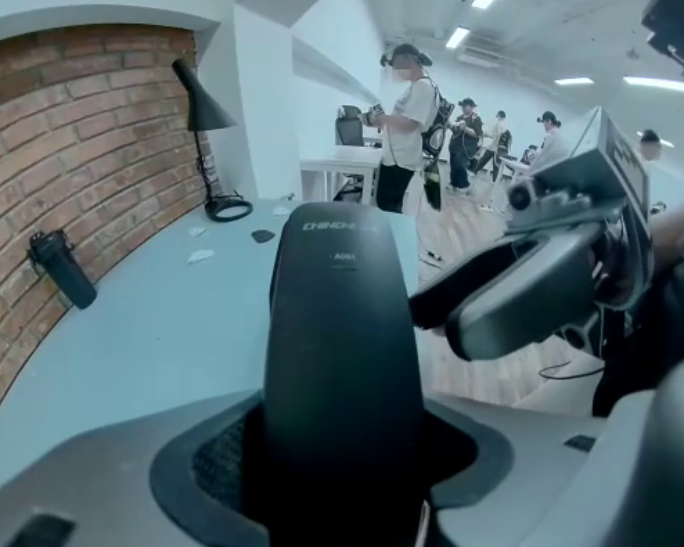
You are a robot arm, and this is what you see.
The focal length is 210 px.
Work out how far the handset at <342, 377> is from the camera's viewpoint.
That's 0.083 m.
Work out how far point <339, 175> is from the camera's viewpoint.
That's 2.531 m.
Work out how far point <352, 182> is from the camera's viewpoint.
That's 2.903 m.
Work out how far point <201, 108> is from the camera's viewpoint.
That's 0.410 m.
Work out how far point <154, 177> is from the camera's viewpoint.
That's 0.490 m.
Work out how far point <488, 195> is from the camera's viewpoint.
That's 3.151 m.
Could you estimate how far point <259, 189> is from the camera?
It's about 0.775 m away.
